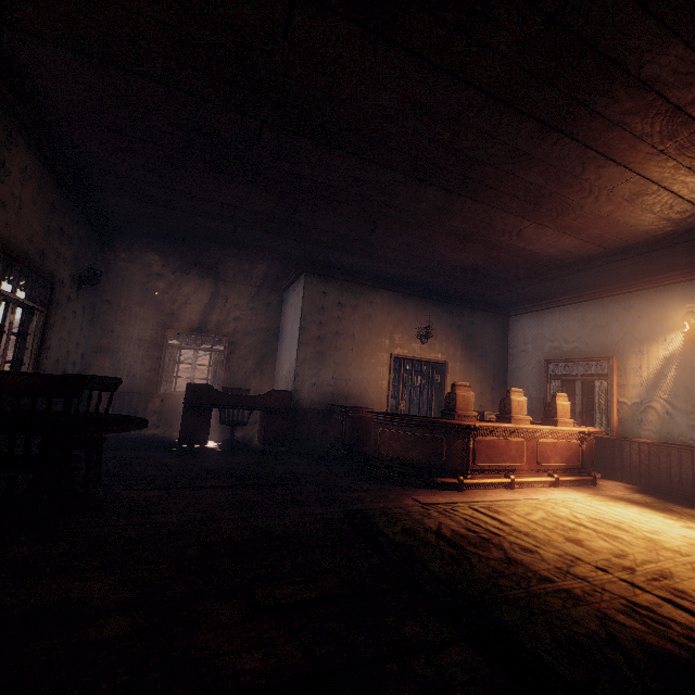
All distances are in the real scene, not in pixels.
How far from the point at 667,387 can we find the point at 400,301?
5311 millimetres

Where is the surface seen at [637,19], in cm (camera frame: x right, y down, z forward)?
(197, -223, 236)

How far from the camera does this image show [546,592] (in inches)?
93.2

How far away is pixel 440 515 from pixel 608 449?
5.34 metres

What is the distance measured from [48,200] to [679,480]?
10.5 m

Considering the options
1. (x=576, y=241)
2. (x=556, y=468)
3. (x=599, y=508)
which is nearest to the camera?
(x=599, y=508)

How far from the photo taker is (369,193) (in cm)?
469

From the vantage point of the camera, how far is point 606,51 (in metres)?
2.59

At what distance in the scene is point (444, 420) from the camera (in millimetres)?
5102

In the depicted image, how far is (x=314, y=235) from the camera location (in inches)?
240

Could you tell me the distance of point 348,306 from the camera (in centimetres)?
783

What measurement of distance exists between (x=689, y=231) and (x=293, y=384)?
6835 millimetres

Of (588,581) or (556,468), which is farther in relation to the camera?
(556,468)

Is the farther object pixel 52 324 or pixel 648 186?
pixel 52 324

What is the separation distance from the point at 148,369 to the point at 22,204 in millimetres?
4642

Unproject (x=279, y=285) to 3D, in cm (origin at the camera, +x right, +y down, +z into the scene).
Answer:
(-179, -165, 917)

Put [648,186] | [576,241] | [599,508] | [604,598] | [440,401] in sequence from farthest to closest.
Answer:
[440,401] → [576,241] → [599,508] → [648,186] → [604,598]

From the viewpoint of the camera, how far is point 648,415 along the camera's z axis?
256 inches

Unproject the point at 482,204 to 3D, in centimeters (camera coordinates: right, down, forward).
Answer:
(184, -194, 472)

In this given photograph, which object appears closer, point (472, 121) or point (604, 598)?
point (604, 598)

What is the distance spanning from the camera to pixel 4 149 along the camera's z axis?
343cm

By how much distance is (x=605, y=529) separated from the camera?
12.4 ft

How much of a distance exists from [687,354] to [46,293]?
10.1 metres
